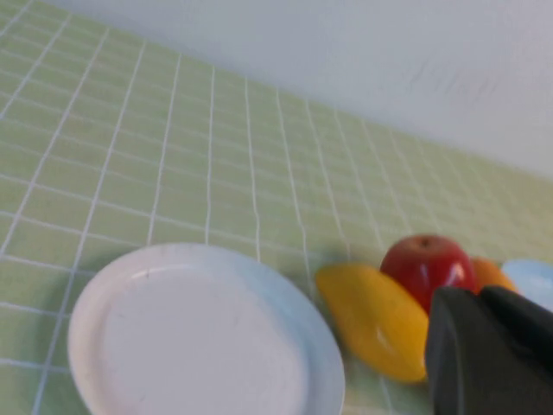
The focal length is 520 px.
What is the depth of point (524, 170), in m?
0.92
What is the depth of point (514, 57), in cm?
78.2
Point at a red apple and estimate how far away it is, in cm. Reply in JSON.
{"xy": [425, 263], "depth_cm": 43.2}
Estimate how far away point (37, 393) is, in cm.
30.4
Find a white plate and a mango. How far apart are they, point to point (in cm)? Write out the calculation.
White plate: at (183, 328), depth ≈ 37.1 cm
Mango: at (381, 322), depth ≈ 38.9 cm
Difference across the image ≈ 14.3 cm
Depth difference = 38.9 - 37.1 = 1.8 cm
Total distance = √(difference across the image² + depth difference²) = √(14.3² + 1.8²) = 14.4 cm
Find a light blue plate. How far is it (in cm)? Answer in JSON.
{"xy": [530, 276], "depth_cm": 61.6}
